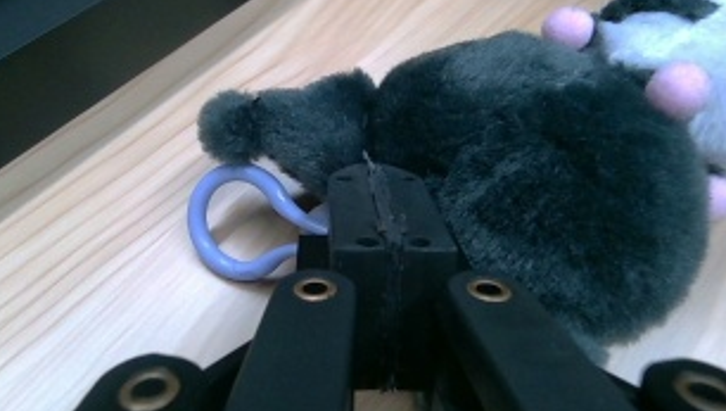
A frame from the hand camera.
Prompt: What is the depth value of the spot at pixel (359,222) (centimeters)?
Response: 8.3 centimeters

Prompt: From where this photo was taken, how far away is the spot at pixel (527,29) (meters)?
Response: 0.177 meters

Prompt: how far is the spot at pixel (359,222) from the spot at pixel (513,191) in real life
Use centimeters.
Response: 2.7 centimeters

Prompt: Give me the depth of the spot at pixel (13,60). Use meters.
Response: 0.117 meters

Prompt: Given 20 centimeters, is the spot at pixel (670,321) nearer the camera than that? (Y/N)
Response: Y

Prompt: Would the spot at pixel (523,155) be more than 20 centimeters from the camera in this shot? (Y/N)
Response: N

